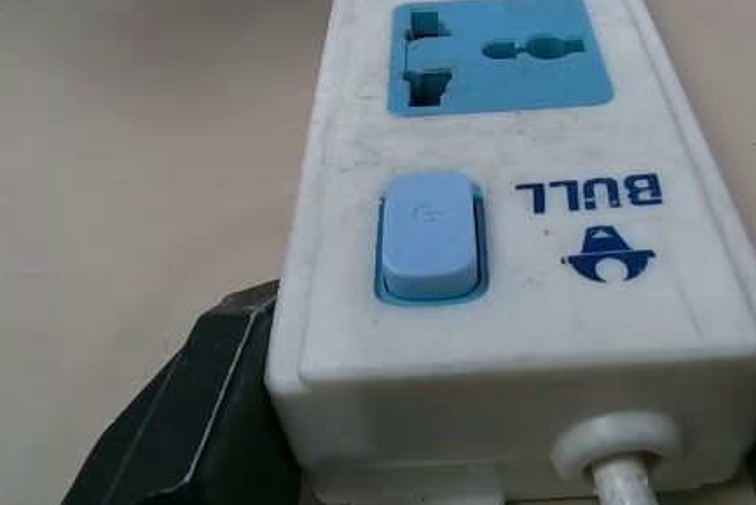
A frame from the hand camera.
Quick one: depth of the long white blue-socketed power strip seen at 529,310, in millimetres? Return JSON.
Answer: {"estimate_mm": 72}
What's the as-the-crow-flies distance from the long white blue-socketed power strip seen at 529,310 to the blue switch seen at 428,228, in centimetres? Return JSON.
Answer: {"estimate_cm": 1.4}
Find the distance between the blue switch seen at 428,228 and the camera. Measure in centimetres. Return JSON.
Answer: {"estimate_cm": 7.7}
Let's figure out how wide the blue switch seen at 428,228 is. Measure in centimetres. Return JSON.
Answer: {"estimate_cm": 1.0}
